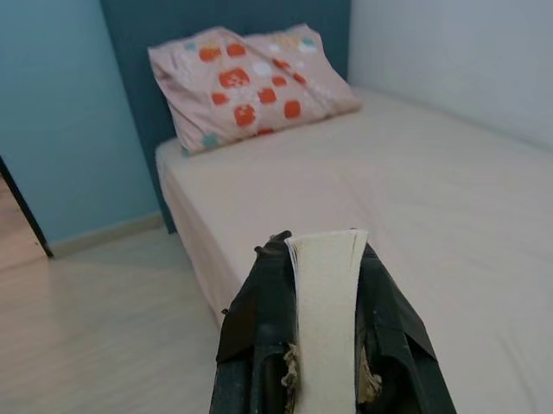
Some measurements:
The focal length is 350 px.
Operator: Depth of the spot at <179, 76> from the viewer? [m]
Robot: approx. 1.004 m
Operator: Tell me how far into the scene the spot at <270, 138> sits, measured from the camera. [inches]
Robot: approx. 41.9 in
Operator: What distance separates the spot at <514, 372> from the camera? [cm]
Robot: approx. 39.7 cm
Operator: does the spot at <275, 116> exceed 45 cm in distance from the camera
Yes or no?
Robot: yes
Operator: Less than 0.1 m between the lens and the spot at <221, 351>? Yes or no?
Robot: yes
